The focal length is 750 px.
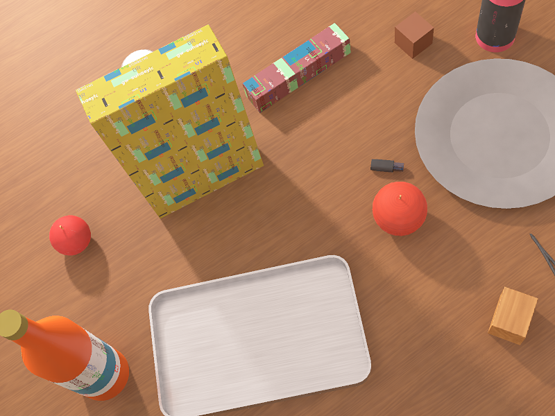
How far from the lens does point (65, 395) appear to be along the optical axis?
3.517 ft

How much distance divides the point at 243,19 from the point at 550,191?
585mm

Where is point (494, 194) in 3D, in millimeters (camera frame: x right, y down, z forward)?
(319, -20, 1092)

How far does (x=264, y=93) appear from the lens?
1.18m

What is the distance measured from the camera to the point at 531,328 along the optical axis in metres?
1.02

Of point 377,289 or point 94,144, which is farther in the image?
point 94,144

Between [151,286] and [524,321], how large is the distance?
0.53m

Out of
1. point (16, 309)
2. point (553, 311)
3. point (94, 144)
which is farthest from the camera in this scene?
point (94, 144)

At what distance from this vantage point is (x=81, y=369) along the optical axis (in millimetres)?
920

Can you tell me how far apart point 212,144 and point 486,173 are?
1.350 feet

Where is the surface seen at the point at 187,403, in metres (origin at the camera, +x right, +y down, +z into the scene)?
(-0.126, 0.273, 1.042)

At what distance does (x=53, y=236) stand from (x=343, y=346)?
459mm

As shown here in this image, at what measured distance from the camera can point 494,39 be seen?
1168mm

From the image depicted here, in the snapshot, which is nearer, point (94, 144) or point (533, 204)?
point (533, 204)

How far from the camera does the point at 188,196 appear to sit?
114.3 cm

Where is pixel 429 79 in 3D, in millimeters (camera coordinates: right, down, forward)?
(244, -206, 1196)

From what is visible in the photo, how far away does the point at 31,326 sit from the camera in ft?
2.71

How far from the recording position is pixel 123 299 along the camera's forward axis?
3.667 ft

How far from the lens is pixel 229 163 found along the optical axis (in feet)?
3.67

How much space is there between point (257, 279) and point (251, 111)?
0.29m

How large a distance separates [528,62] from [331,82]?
31.3 centimetres

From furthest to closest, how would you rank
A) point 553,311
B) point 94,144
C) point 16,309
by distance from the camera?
point 94,144
point 16,309
point 553,311

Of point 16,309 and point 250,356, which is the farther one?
point 16,309
